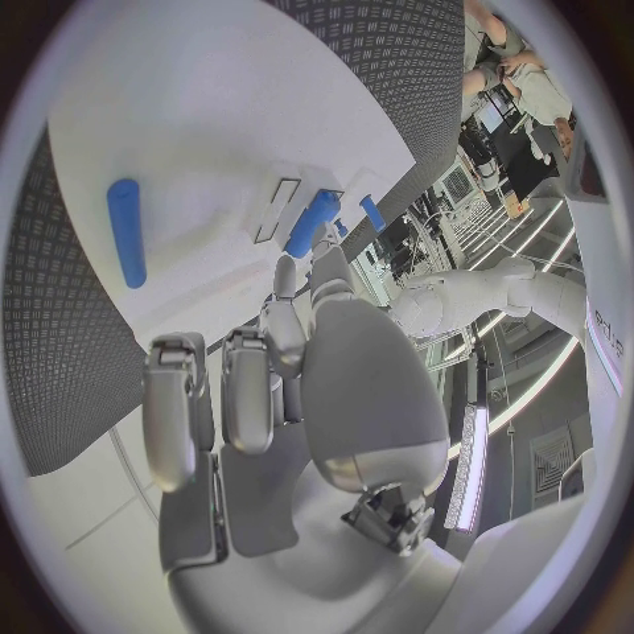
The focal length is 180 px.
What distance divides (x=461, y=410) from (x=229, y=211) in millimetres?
2567

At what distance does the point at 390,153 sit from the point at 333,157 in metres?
0.104

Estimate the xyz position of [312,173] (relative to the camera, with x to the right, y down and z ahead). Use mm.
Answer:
(2, -92, 126)

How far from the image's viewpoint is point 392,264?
1771 mm

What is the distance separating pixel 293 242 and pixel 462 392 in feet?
8.580

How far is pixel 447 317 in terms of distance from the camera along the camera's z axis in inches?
12.32

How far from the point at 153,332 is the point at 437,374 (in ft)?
8.968

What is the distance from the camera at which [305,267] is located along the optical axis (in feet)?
1.098

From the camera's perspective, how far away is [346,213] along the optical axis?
242 mm

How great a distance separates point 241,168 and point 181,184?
0.034 metres

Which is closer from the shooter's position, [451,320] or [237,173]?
[237,173]

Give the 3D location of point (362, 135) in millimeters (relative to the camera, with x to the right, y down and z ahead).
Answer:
(44, -123, 116)

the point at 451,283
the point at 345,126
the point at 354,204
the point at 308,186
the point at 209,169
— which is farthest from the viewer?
the point at 451,283

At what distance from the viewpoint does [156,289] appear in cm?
10.6

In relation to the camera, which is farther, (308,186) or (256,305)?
(256,305)

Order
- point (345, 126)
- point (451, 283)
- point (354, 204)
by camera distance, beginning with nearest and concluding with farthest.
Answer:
point (345, 126) → point (354, 204) → point (451, 283)

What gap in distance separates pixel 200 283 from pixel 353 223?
271 millimetres

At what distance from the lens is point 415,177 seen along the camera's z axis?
308 mm

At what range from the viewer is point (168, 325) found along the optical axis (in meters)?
0.157

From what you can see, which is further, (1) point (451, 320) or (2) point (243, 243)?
(1) point (451, 320)

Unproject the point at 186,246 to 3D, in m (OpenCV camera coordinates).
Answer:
(-0.084, -0.038, 0.100)

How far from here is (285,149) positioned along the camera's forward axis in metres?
0.092

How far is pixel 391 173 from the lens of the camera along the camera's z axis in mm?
218
